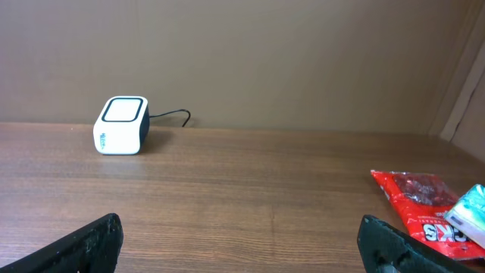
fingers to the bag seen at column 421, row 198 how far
384mm
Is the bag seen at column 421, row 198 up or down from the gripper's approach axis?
down
